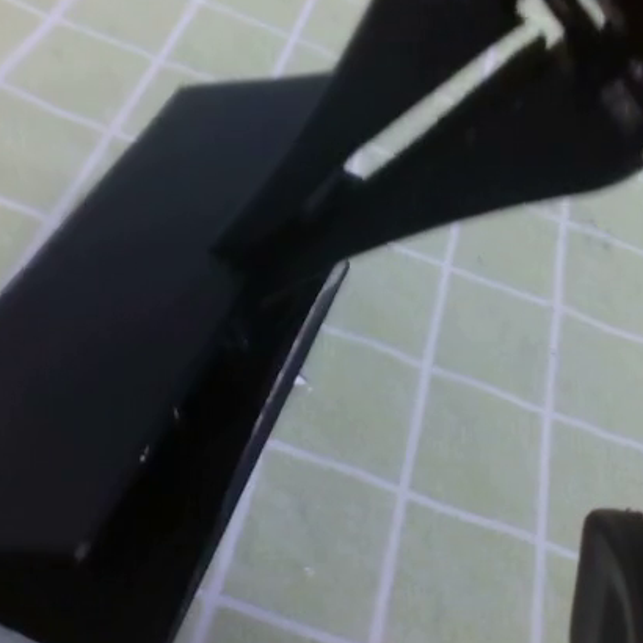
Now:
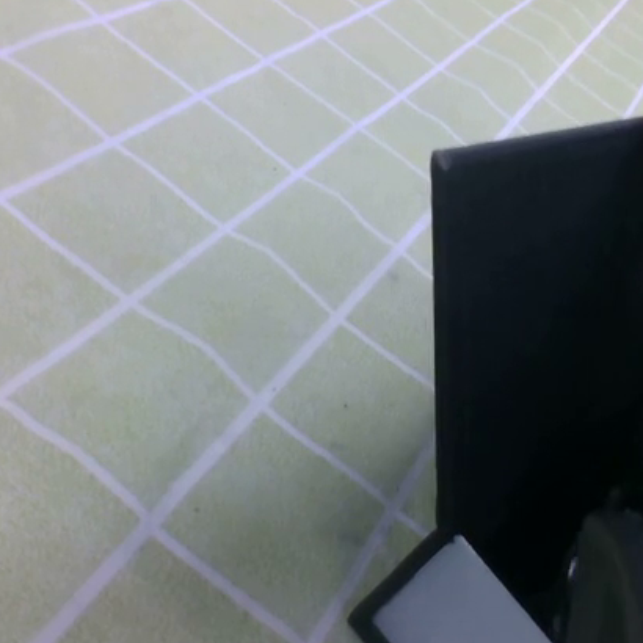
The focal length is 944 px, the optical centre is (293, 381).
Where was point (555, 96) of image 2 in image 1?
out of view
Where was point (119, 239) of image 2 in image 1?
out of view
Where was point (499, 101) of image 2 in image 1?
out of view
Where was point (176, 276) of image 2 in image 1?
out of view
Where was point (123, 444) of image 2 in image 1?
out of view
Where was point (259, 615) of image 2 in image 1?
out of view
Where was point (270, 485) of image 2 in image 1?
out of view
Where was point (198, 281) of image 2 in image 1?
out of view
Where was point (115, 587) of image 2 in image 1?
out of view
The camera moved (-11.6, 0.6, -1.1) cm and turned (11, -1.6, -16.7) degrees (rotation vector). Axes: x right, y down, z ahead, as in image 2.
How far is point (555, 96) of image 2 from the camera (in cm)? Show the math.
In image 1: out of view, so can't triangulate
Depth ≈ 43.9 cm
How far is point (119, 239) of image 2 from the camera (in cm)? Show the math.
In image 1: out of view, so can't triangulate
Depth ≈ 23.4 cm
